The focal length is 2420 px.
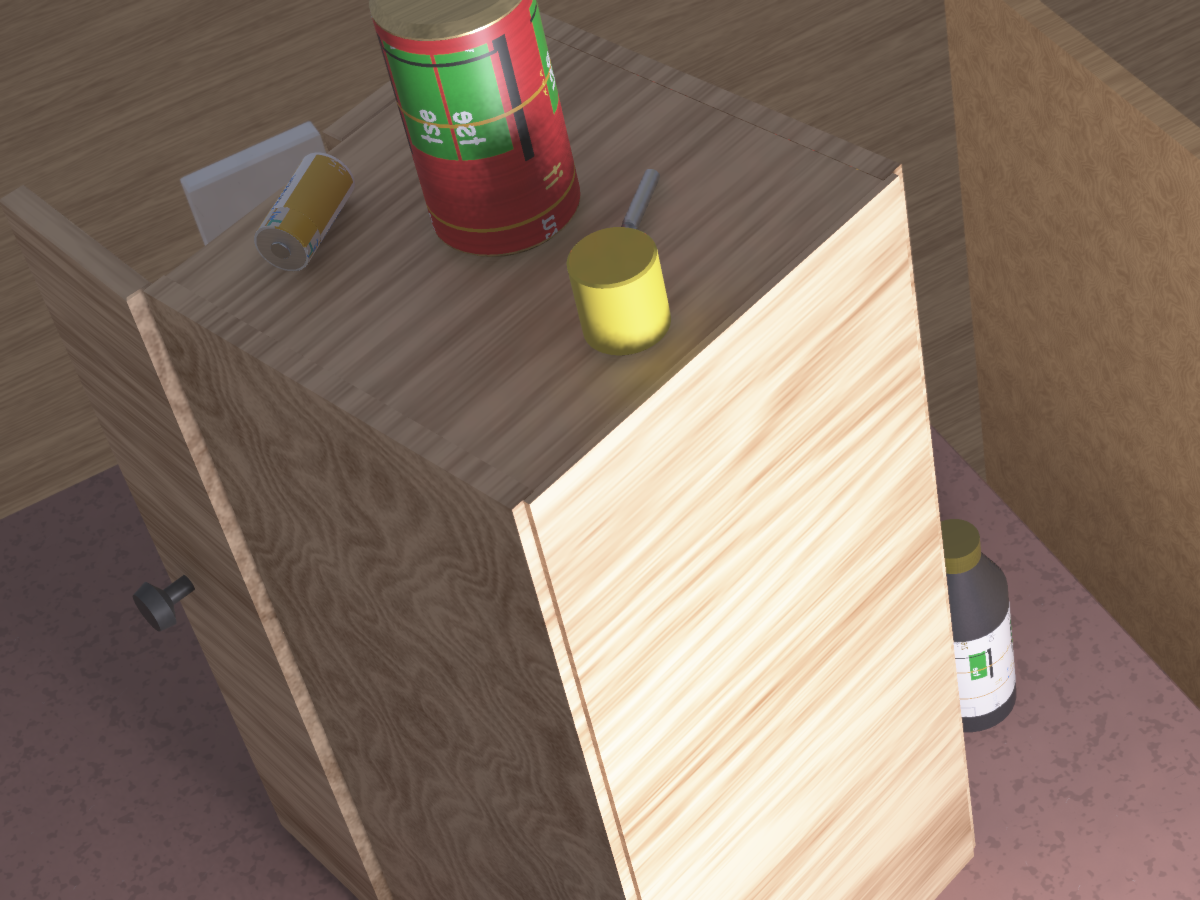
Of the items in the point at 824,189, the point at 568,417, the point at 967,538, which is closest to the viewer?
the point at 568,417

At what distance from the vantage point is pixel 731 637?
42.51 inches

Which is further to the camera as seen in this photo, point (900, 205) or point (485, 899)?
point (485, 899)

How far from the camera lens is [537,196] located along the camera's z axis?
39.86 inches

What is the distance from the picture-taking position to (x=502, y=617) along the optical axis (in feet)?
3.29

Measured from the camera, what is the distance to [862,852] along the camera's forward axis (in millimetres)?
1269

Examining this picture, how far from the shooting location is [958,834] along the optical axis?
53.14 inches

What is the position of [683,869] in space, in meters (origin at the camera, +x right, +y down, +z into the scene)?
(0.039, 0.197, 1.134)

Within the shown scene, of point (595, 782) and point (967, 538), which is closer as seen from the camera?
point (595, 782)

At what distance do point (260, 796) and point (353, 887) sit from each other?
111 mm

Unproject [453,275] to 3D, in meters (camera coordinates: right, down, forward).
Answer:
(-0.062, -0.074, 1.030)

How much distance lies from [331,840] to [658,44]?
2.31 metres

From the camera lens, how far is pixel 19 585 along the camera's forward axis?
1.66 m

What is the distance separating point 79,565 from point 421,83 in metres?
0.79

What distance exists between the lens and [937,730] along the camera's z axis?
1.27m

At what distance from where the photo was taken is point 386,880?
1.38 meters

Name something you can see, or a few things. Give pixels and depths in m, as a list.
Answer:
- can [481,120]: 0.977 m

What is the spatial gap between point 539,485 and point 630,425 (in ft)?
0.16
